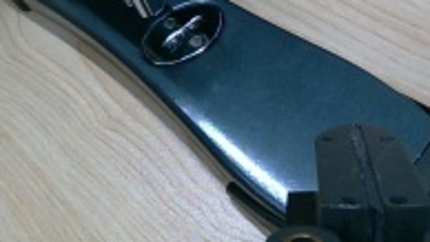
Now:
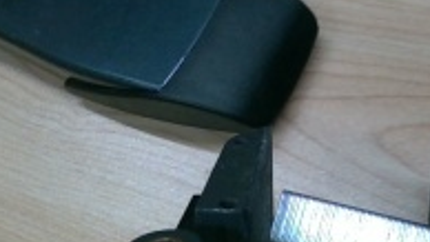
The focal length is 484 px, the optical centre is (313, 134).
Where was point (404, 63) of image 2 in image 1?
out of view
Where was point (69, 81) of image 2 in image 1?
[231, 185]
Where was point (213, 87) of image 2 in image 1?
out of view
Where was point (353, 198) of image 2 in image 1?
out of view
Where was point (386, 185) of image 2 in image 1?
out of view
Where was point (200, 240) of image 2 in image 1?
on the gripper
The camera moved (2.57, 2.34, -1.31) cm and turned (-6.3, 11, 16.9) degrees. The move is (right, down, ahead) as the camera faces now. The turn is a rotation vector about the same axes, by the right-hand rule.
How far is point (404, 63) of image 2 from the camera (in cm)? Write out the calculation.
Match in image 1: out of view, so can't triangulate
Depth ≈ 13.6 cm
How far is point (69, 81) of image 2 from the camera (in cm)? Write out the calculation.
Match in image 1: (231, 185)
Lens distortion: small
Corrected for the turn = (231, 185) rotated by (6.3, -11, -16.9) degrees = (145, 170)
Parallax in y = 170 - 81 = 89 px
Pixels from centre = 170 - 134 = 36 px
Depth = (focal length * move down - pixels from centre * move ahead) / parallax = (484 * 2.34 - 36 * (-1.31)) / 89 = (1132.56 - (-47.16)) / 89 = 1179.72 / 89 = 13.3 cm
